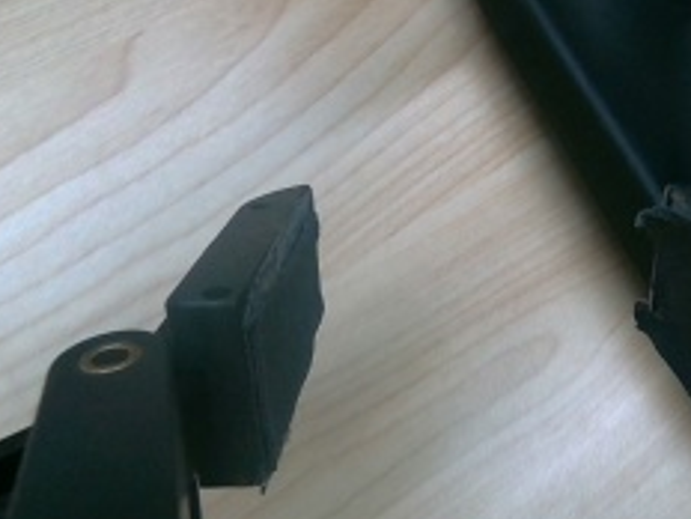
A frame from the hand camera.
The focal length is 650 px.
Using depth, how far is the surface at 326,22 from the surface at 198,398 in centimeters?
13.8 centimetres
What's the depth to the surface at 198,398 in centimeters?
8.2 centimetres
What depth would a depth sensor at the camera report for the surface at 653,502 in centimeters?
15.9 centimetres
How far is the surface at 391,344 from where the picture was taken in centimeters?
16.8 centimetres
How far from the camera would you say the surface at 665,499 is in centimeters?
15.9 centimetres
